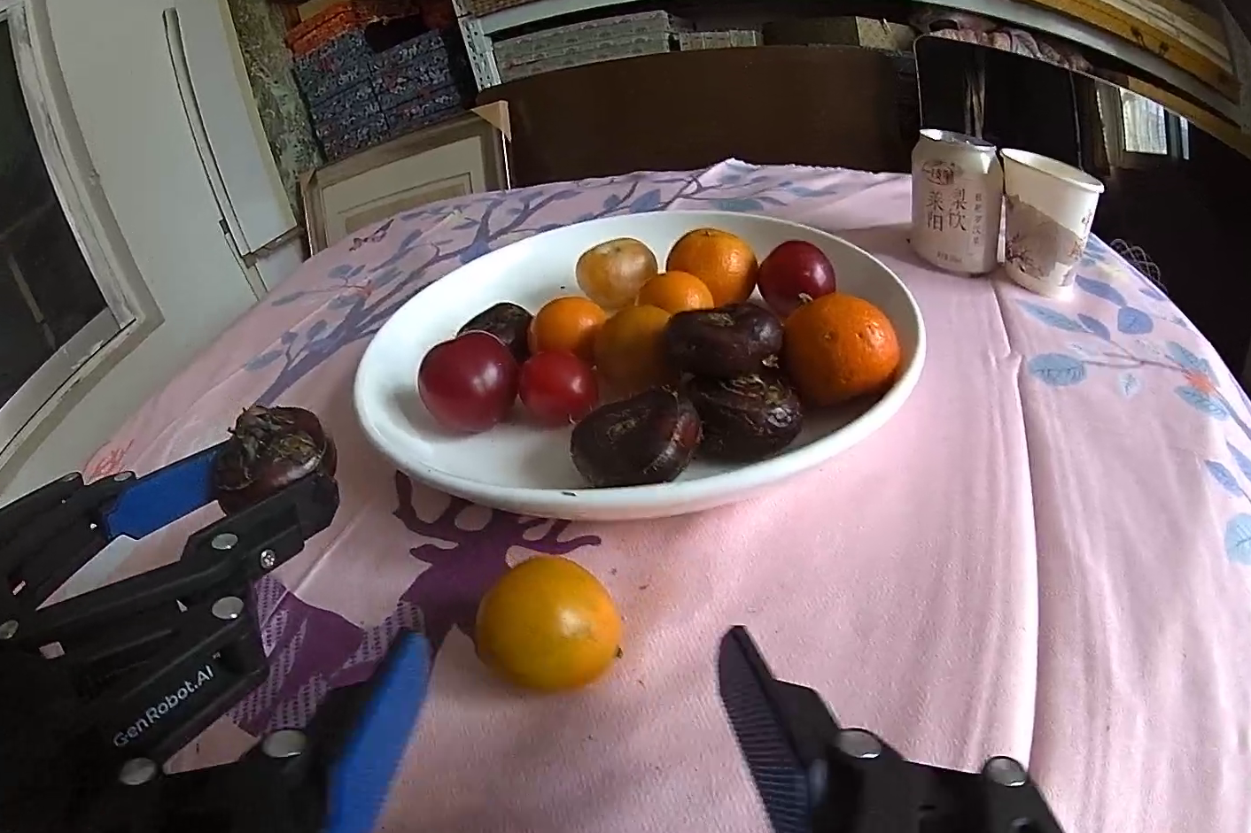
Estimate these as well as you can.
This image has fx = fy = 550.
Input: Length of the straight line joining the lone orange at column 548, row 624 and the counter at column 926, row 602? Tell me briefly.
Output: Around 11.0 cm, point to point.
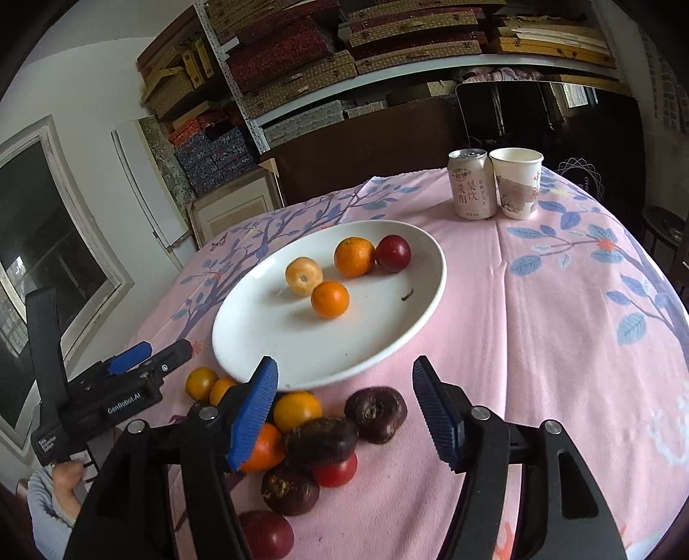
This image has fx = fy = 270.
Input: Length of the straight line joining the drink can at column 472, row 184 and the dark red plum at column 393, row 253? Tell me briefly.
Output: Around 15.0 cm, point to point.
